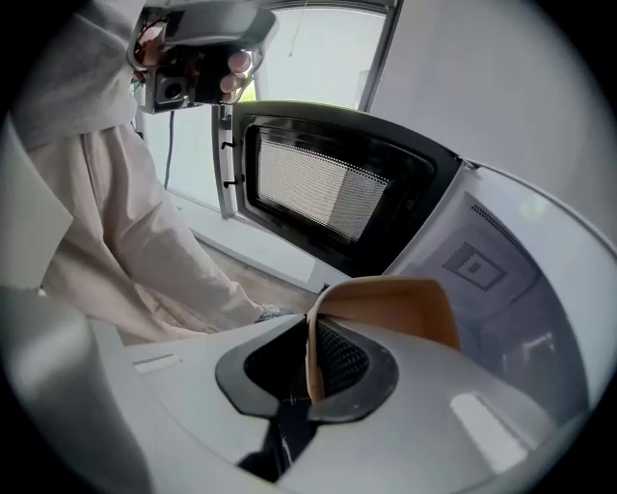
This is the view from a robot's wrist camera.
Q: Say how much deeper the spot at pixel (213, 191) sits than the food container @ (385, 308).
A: 106.1 centimetres
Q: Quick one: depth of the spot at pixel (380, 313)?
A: 12.7 centimetres
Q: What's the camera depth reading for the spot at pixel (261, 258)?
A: 108.1 centimetres
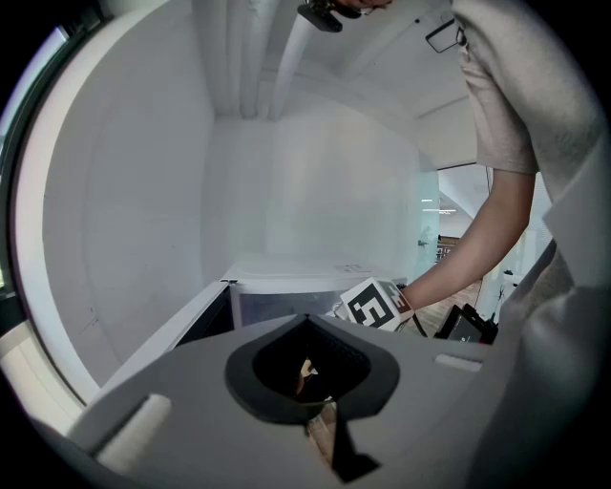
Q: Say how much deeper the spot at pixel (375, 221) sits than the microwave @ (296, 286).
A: 114.0 centimetres
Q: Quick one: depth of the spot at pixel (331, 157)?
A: 119.6 centimetres
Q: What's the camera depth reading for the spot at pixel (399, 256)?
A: 161.3 centimetres
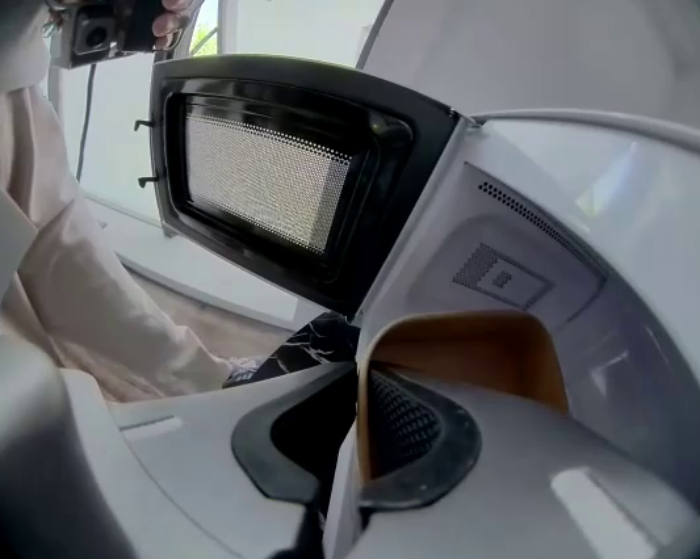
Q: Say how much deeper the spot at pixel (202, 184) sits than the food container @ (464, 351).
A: 8.2 centimetres
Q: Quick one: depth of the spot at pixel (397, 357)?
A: 12.2 centimetres
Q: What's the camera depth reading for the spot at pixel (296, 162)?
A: 16.1 centimetres
